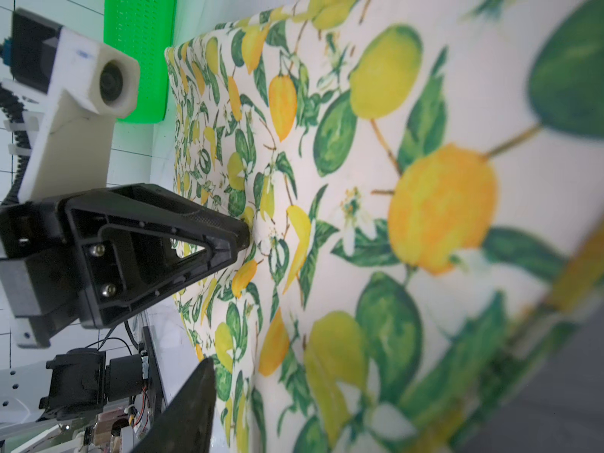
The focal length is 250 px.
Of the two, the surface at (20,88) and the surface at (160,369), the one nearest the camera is the surface at (20,88).
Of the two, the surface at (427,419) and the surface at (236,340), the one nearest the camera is the surface at (427,419).
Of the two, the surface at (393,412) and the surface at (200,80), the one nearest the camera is the surface at (393,412).
